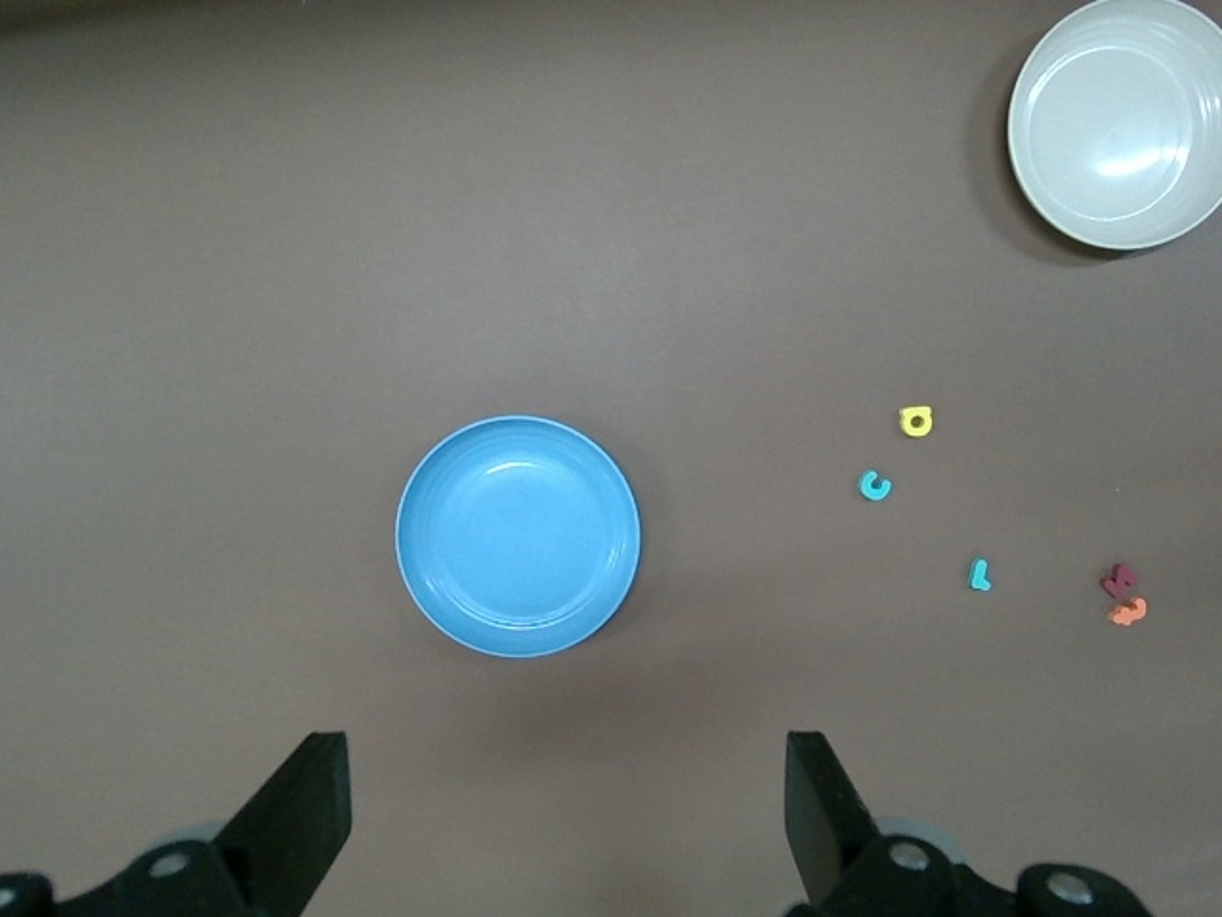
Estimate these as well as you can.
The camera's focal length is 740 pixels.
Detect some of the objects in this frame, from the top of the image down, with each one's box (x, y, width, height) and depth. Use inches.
white plate: [1008, 0, 214, 250], 23.6 in
blue plate: [397, 416, 243, 241], 24.3 in

